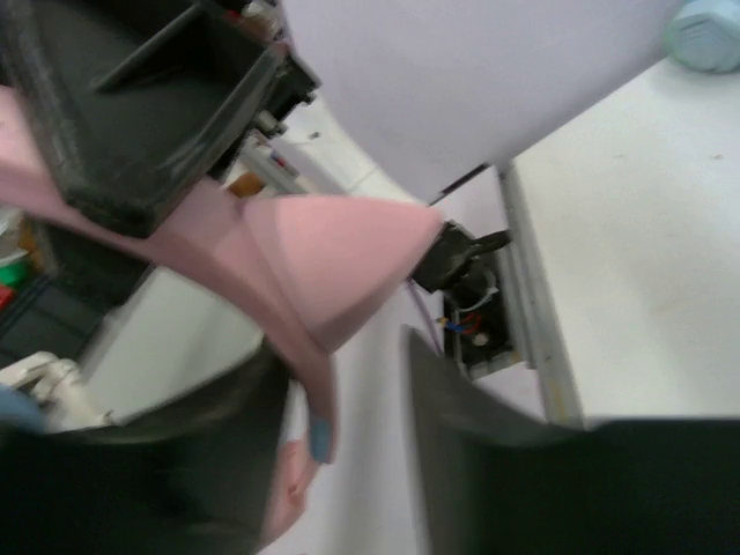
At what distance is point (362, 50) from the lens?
698 mm

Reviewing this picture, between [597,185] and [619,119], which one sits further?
[619,119]

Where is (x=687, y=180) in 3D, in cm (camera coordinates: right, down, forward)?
(34.3, -11.2, 48.4)

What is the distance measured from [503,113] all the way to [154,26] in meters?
0.715

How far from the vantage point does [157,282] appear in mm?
2601

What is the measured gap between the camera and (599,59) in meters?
0.672

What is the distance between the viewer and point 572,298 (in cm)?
49.9

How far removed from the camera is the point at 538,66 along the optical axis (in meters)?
0.689

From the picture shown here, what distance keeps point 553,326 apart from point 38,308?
2.380 meters

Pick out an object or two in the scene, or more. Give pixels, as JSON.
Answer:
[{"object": "pink ear", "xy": [337, 272]}]

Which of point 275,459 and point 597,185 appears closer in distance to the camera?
point 275,459

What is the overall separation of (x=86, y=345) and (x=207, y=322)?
2.124 feet

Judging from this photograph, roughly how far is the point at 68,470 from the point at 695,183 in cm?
58.6

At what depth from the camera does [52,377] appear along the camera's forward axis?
4.431 feet

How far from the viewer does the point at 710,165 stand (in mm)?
474

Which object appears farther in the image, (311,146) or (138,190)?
(311,146)

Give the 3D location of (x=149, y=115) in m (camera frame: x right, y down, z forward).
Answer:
(-0.046, -0.035, 0.094)

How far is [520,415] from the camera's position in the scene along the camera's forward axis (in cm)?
7.7
